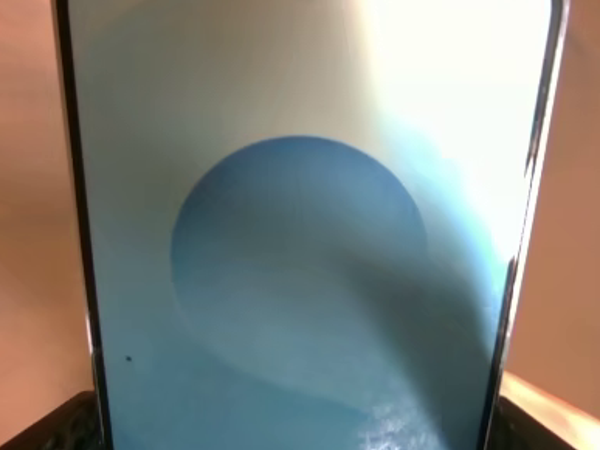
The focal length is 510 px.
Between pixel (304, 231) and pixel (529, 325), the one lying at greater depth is pixel (529, 325).
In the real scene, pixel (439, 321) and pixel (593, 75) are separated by 76.4 cm, point to point.
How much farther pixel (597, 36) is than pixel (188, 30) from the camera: 62.1 cm.
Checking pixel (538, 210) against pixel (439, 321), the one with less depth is pixel (439, 321).
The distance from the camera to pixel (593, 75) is 70.6 cm.
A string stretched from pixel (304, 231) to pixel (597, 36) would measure 77.9 cm.
